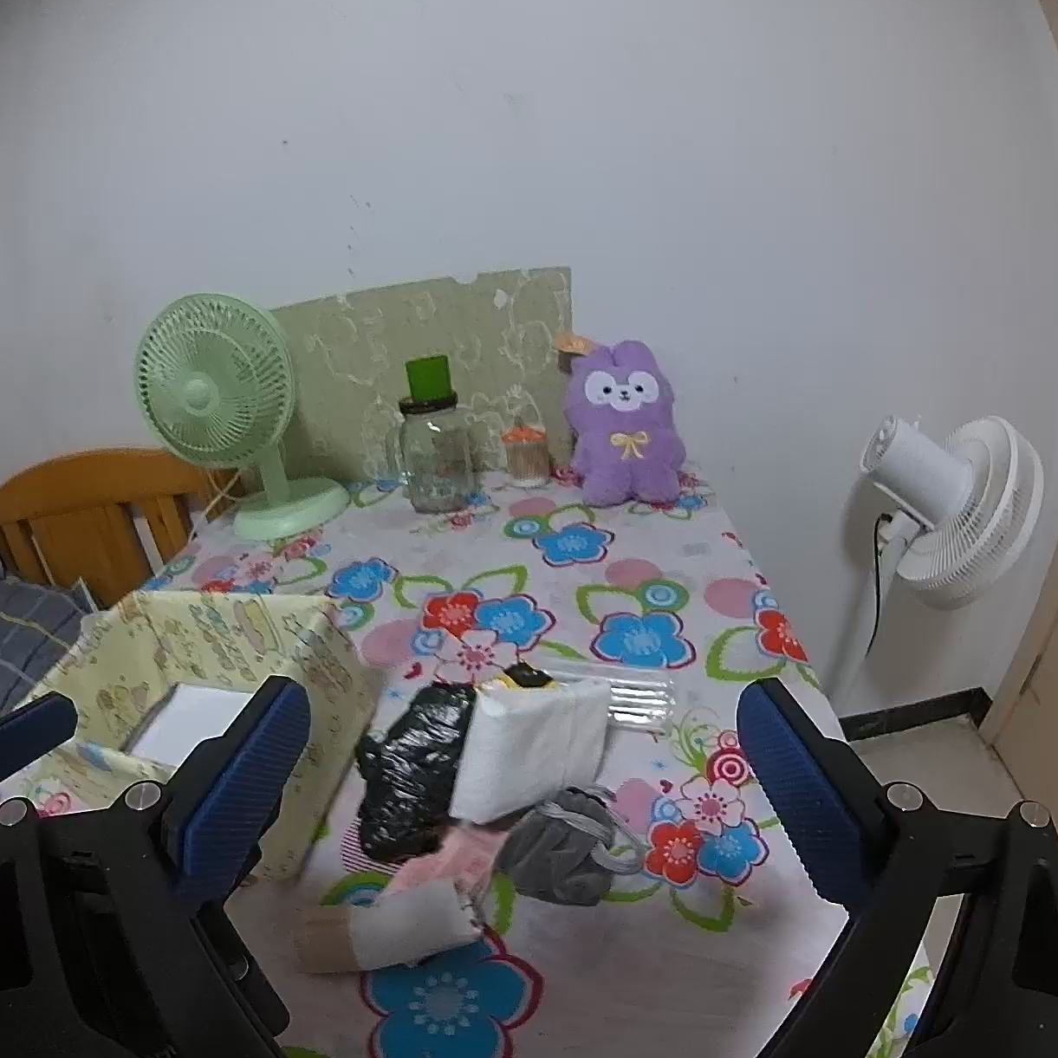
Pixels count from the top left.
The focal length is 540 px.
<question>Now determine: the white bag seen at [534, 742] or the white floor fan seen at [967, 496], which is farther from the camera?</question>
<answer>The white floor fan.</answer>
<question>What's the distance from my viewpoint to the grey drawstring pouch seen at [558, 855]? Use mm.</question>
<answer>About 220 mm.</answer>
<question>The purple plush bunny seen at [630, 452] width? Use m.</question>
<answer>About 0.119 m.</answer>
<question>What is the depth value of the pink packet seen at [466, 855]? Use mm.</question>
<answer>About 242 mm.</answer>
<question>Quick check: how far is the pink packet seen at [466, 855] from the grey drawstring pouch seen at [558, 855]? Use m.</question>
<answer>About 0.053 m.</answer>
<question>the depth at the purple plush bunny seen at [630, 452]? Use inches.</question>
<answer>About 23.9 in.</answer>
